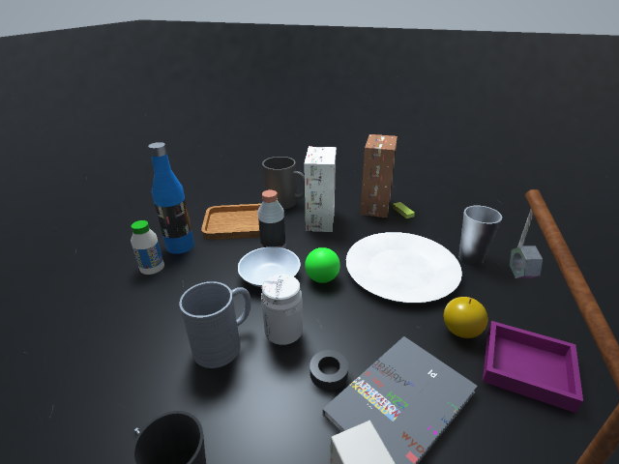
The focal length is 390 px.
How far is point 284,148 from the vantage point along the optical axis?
4.400 feet

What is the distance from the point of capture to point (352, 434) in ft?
1.073

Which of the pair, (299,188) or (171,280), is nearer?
(171,280)

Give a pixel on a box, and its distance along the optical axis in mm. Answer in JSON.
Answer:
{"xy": [319, 188], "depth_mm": 839}

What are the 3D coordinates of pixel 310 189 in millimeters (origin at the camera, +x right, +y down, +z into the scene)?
(3, -91, 842)

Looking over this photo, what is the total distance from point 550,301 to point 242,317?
549mm

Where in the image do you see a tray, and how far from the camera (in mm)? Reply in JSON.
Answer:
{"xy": [534, 365], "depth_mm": 581}

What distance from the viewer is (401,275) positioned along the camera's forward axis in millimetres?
760

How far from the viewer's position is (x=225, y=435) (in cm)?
50.1

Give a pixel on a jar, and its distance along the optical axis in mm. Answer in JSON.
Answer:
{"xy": [281, 308], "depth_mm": 575}

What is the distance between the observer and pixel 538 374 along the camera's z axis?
568 millimetres

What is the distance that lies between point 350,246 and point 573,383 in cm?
45.1

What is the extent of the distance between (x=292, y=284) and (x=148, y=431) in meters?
0.266

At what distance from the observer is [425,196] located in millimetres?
1037

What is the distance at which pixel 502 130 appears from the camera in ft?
4.818

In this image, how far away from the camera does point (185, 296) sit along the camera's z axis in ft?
1.869

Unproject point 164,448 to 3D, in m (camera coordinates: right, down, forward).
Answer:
(-0.160, 0.239, 0.430)

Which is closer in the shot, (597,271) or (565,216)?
(597,271)

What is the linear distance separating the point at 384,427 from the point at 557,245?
13.00 inches

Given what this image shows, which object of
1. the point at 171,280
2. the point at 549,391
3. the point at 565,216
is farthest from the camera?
the point at 565,216
